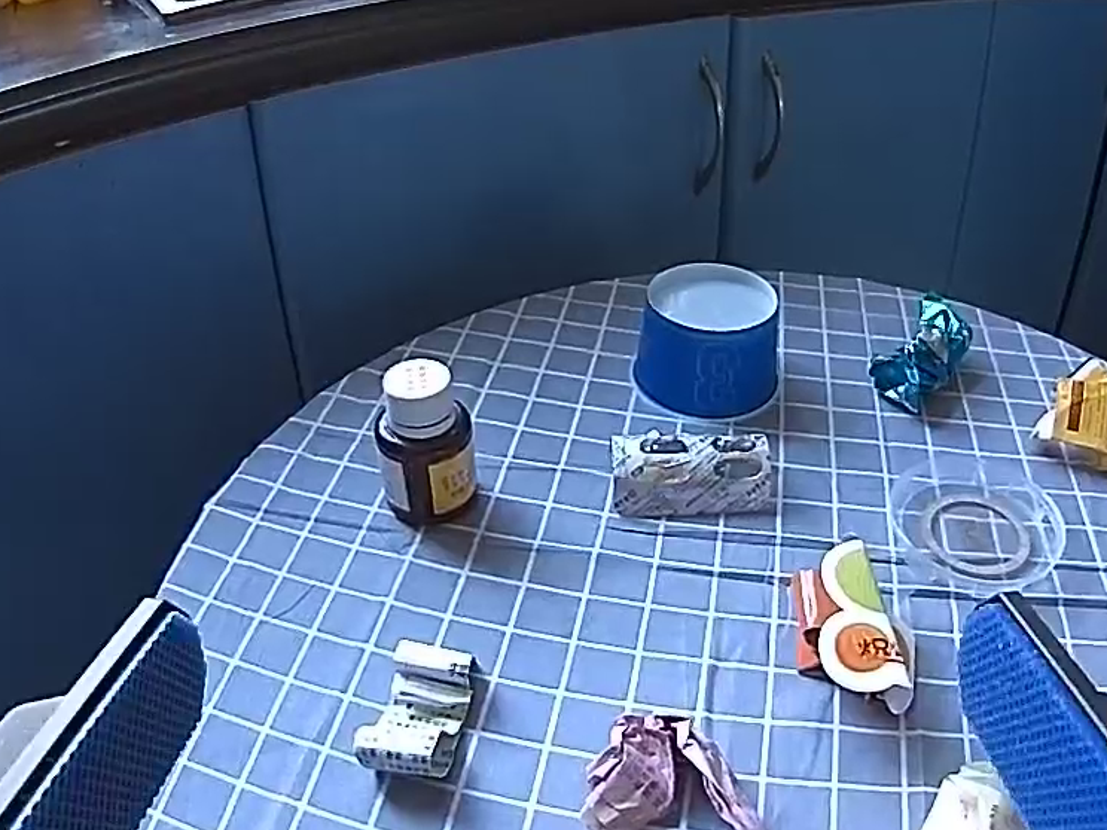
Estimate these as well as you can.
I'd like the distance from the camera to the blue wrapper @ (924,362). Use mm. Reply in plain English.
From the lens, the blue wrapper @ (924,362) is about 486 mm away.
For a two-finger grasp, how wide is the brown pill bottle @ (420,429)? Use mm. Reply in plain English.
In reality, the brown pill bottle @ (420,429) is 43 mm wide.
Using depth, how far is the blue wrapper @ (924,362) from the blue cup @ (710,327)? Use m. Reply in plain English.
Measured point to point, the blue wrapper @ (924,362) and the blue cup @ (710,327) are 0.128 m apart.
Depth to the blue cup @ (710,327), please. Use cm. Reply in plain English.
The blue cup @ (710,327) sits 46.4 cm from the camera.
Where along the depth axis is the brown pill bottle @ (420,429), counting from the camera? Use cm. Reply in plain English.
From the viewpoint of this photo, the brown pill bottle @ (420,429) is 39.4 cm away.
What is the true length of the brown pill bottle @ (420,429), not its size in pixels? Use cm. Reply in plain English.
The estimate for the length of the brown pill bottle @ (420,429) is 7.4 cm.
